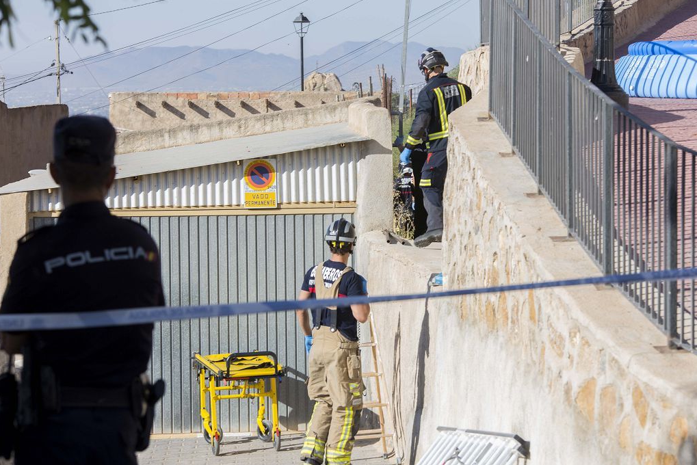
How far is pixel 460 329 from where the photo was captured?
46.2 ft

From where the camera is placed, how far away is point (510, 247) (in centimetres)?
1154

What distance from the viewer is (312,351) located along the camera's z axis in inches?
711

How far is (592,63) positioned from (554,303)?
17983 millimetres

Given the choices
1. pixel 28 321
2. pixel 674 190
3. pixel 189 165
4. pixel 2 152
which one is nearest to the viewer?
pixel 28 321

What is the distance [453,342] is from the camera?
47.5ft

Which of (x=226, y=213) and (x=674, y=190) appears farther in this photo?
(x=226, y=213)

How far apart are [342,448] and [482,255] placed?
479 cm

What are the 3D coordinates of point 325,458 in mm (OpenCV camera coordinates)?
(-227, 2273, 18438)

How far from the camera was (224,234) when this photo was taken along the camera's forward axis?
89.0 ft

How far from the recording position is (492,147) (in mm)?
14461

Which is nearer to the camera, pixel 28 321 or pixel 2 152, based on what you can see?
pixel 28 321

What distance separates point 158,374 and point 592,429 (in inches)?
741

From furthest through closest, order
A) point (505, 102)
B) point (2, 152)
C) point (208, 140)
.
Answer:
point (2, 152)
point (208, 140)
point (505, 102)

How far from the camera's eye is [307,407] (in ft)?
89.7

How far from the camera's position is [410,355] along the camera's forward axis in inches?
715

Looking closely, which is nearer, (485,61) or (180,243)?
(485,61)

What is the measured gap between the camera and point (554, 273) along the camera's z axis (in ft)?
32.6

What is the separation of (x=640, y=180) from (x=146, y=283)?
4057mm

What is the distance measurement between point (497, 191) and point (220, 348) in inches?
596

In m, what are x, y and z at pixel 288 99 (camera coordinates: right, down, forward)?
(-1.76, -3.94, 54.31)

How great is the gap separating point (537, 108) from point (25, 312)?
7695 millimetres

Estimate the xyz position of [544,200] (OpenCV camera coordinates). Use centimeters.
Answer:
(131, -21, 1220)
